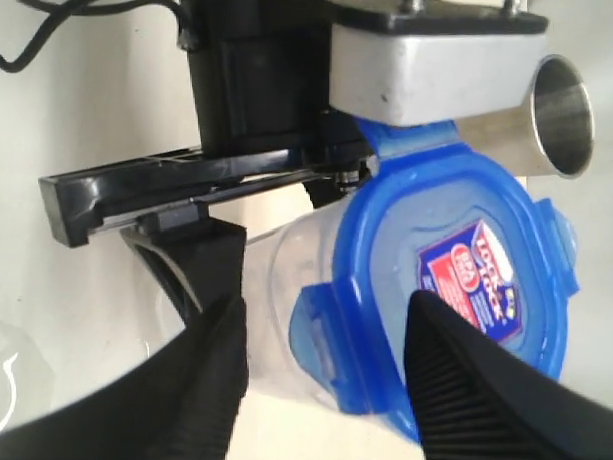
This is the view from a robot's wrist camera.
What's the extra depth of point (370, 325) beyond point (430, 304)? 2.3 cm
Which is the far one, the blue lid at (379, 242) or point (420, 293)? the blue lid at (379, 242)
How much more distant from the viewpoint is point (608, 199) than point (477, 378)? 40.2 cm
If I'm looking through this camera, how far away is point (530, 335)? 15.9 cm
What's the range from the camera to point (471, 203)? 15.4 cm
